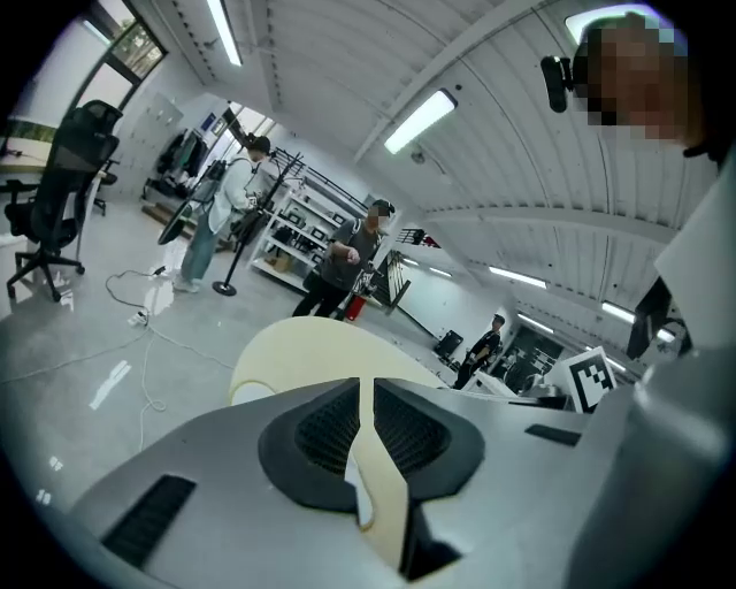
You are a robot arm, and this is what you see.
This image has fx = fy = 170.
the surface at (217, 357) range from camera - 1.02 meters
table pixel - (309, 345)
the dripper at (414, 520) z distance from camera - not in the image
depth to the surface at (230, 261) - 2.50 meters
